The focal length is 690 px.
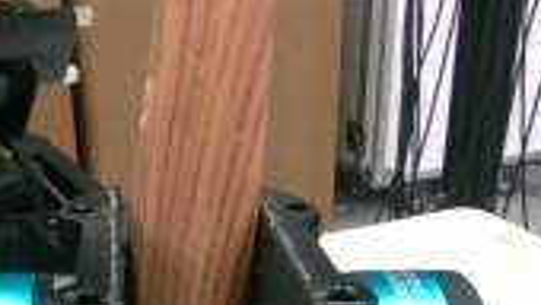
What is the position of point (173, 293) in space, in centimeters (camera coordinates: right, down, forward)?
(-1.3, 1.8, 8.8)

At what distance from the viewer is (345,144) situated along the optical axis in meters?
2.38

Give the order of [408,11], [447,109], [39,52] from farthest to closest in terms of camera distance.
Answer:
1. [447,109]
2. [408,11]
3. [39,52]

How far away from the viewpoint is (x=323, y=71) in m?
2.13

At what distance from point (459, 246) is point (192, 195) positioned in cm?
61.4

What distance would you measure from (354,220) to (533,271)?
1637 mm

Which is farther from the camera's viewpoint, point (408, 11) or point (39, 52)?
point (408, 11)

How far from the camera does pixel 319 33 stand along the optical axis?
2.08 m

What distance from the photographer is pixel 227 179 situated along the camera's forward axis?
8.8 centimetres

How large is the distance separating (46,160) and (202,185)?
118mm

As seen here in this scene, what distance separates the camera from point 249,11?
0.09 meters

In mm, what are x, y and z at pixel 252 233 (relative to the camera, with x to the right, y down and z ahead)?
(-3, 11, 94)

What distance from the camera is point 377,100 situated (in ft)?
7.40

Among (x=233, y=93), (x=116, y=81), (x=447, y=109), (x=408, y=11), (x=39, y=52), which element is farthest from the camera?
(x=116, y=81)

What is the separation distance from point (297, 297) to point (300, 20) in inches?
78.68

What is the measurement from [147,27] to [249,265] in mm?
1802

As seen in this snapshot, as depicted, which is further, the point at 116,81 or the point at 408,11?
the point at 116,81

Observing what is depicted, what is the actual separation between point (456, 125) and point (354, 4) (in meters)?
0.84

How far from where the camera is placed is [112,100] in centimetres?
184.8

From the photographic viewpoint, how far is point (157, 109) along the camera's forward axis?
87 mm

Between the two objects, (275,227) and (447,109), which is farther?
(447,109)

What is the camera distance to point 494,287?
596 millimetres

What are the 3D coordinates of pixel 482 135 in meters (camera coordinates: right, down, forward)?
(0.401, -0.029, 1.492)
